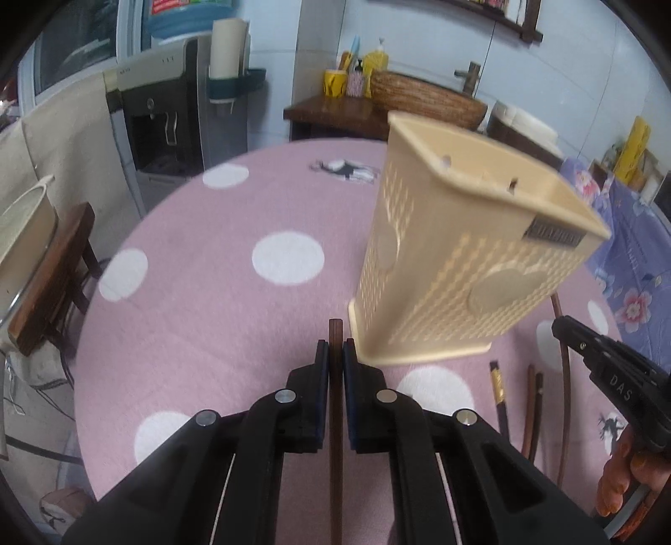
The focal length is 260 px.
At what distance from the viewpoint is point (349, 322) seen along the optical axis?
0.21 meters

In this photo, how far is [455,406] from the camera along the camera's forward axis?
0.555 feet

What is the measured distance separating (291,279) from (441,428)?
18.6cm

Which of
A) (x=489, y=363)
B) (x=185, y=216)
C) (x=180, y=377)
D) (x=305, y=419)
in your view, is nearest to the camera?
(x=305, y=419)

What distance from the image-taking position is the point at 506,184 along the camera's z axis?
0.14 metres

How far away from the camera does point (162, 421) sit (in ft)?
0.44

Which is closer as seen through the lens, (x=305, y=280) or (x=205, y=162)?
(x=305, y=280)

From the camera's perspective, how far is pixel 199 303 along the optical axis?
20.0 centimetres

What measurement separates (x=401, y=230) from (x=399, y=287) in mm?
27

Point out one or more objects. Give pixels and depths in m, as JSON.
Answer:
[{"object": "loose chopstick", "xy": [499, 398], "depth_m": 0.172}, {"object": "utensil holder", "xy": [461, 268], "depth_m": 0.098}, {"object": "pink white-dotted tablecloth", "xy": [235, 319], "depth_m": 0.197}, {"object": "chopsticks", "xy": [336, 419], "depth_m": 0.116}]

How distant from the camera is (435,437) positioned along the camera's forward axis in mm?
61

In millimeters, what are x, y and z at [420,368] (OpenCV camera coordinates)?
(68, 69, 189)

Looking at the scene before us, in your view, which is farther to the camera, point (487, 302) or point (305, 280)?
point (305, 280)

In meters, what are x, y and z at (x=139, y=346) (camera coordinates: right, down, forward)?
(-0.164, 0.055, 0.164)

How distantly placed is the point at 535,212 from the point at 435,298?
0.204 feet

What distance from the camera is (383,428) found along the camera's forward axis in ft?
0.22

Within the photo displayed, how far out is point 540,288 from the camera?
121 millimetres

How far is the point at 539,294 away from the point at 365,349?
0.424 feet
